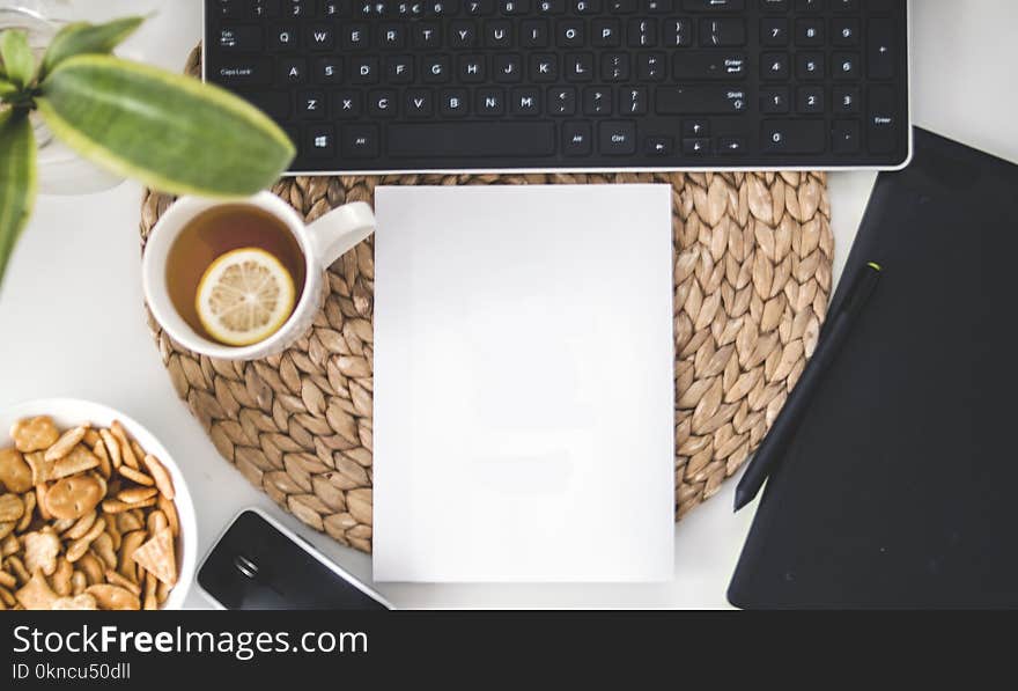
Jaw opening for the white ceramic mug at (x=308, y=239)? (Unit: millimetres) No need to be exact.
77 mm
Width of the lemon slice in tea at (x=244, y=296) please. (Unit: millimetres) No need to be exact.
51 mm
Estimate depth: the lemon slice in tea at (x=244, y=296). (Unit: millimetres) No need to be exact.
716 mm
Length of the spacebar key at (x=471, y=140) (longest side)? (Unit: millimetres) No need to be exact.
87 mm
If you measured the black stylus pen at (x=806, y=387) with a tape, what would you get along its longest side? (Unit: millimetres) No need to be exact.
153 mm
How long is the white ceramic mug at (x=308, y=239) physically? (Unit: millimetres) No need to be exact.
117 mm
